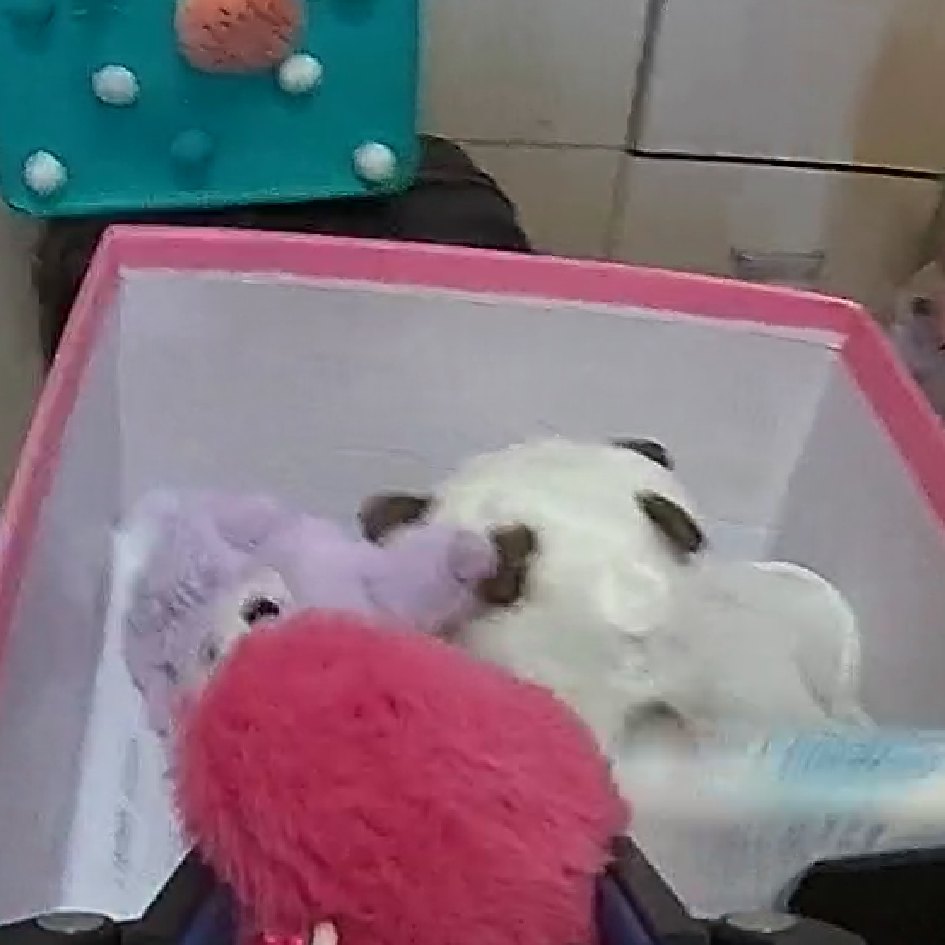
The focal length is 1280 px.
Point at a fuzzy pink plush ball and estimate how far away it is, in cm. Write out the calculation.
Pixel: (383, 788)
Opposite edges: (279, 944), (598, 751)
Apparent span = √((598 − 279)² + (944 − 751)²) = 373 px
Actual span ≈ 4.2 cm
Depth = focal length × actual span ÷ apparent span = 1280 × 4.2 ÷ 373 = 14.4 cm
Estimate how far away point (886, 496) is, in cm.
30.6
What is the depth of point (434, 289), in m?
0.326
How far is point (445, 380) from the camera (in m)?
0.343
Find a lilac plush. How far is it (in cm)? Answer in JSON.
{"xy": [231, 564], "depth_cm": 30.0}
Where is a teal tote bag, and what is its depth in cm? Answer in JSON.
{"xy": [164, 46], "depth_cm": 77.1}
